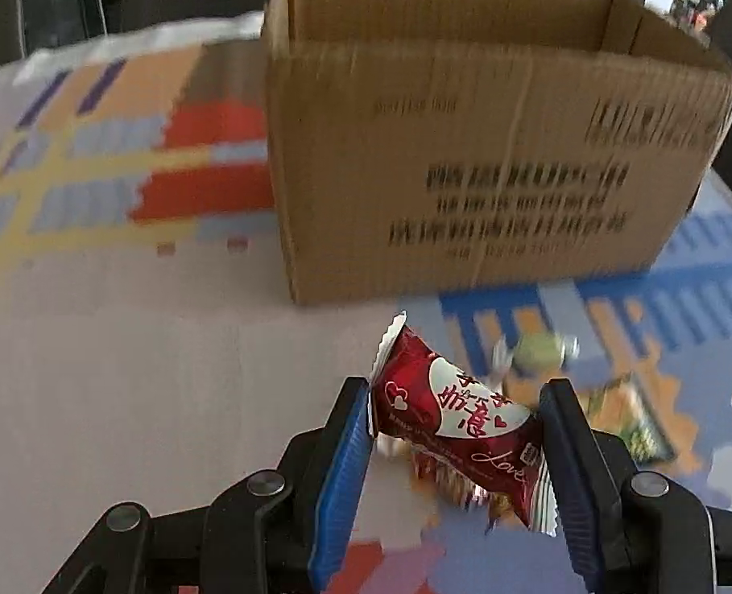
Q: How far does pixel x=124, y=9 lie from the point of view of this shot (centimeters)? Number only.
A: 61.5
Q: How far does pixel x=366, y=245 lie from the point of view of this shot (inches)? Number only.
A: 9.3
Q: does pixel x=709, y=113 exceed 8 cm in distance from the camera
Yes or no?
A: yes
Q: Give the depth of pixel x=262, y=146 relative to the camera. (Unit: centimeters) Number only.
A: 37.3
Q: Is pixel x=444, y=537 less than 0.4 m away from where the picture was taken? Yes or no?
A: yes
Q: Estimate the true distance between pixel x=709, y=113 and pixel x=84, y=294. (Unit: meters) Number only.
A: 0.368
